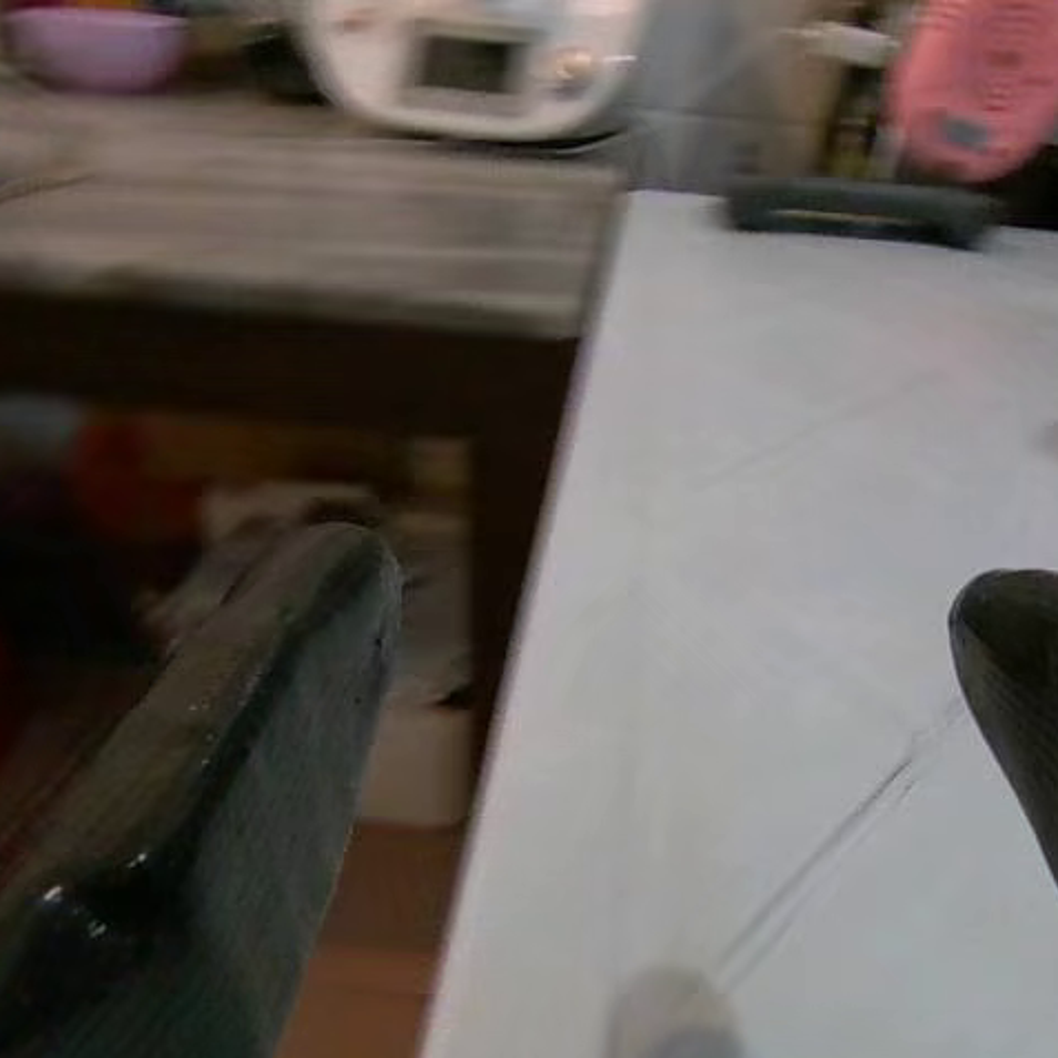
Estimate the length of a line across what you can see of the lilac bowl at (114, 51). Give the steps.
True size ≈ 15.2 cm
Edge pixels: (14, 51), (185, 51)
Size in the image = 185 - 14 = 171 px
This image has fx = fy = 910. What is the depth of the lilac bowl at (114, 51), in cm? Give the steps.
Distance = focal length · true size / size in the image = 910 · 15.2 / 171 = 80.9 cm
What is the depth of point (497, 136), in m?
0.77
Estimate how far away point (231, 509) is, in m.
0.92
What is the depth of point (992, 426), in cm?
36.9
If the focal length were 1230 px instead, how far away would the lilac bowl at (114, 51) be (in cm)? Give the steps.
Distance = focal length · true size / size in the image = 1230 · 15.2 / 171 = 109.3 cm
